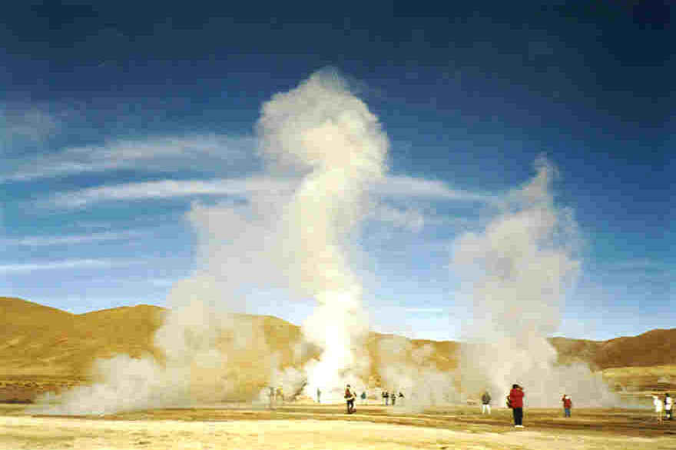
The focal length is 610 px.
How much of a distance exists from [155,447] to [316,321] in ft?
170

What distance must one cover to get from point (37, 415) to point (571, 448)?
31.7 metres

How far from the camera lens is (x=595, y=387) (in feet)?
260

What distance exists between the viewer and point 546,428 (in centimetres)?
3197

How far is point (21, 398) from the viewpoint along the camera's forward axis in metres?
66.5

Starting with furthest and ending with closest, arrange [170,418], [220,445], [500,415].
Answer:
[500,415] > [170,418] > [220,445]

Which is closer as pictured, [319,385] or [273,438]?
[273,438]

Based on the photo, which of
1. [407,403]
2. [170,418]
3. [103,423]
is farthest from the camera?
[407,403]

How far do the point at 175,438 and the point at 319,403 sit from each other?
4218 centimetres

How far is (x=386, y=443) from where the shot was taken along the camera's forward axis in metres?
22.2

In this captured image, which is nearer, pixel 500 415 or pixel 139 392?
pixel 500 415

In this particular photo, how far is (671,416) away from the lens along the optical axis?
41500 millimetres

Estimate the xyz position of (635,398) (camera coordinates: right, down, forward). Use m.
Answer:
(38.75, 22.60, 79.94)

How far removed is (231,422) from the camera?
30.6 m

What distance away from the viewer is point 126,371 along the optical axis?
77.1 meters

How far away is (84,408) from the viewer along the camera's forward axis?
4881 cm

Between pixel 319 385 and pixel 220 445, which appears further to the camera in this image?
pixel 319 385

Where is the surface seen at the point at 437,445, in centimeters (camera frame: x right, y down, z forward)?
(351, 779, 2169)

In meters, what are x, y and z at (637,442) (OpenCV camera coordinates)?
(12.04, 8.74, 24.70)

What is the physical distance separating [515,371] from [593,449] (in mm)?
55991

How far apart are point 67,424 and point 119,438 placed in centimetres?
752

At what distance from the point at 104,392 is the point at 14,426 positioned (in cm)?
3625

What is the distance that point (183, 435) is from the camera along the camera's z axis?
23750mm
